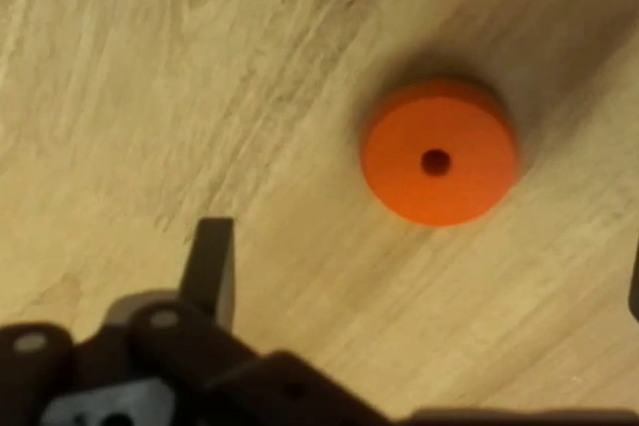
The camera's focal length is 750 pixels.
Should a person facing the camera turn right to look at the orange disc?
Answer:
no
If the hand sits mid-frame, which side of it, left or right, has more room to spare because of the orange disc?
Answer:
left
